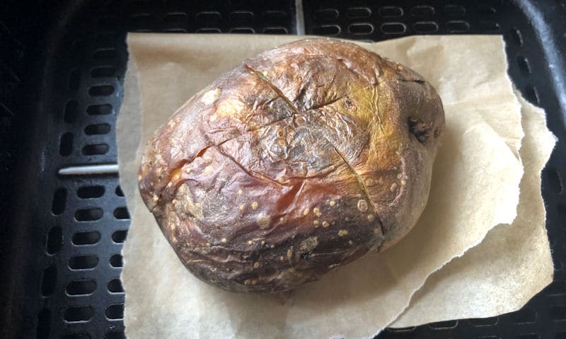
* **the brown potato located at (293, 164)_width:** 9.9cm
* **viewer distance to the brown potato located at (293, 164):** 31.1cm
